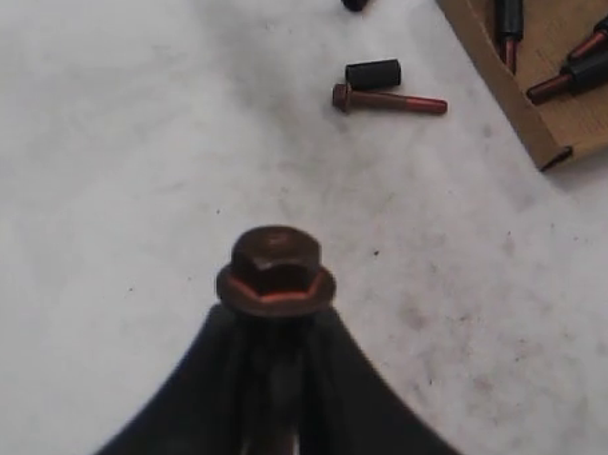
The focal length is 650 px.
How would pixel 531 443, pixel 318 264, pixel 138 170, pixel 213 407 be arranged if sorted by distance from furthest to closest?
pixel 138 170
pixel 531 443
pixel 318 264
pixel 213 407

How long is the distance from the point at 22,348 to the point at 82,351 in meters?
0.034

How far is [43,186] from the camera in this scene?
1.307 ft

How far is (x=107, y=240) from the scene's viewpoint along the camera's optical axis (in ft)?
1.285

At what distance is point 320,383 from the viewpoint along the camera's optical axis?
3.65 inches

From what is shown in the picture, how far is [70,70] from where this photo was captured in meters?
0.420

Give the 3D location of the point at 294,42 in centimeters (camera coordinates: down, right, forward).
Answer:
(-12.6, -0.6, 43.5)

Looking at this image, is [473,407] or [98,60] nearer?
[473,407]

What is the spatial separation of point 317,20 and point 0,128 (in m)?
0.220

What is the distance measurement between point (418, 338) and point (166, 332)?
5.70 inches

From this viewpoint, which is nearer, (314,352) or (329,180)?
(314,352)

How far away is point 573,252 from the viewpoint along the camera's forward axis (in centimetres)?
40.6

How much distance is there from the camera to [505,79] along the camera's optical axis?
1.332 ft

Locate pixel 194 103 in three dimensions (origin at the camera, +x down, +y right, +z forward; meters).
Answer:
(-0.081, -0.071, 0.419)

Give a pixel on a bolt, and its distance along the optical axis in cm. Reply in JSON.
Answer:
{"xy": [275, 282], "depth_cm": 10.3}

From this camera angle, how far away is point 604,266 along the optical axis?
405mm

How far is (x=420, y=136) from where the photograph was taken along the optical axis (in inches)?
16.59
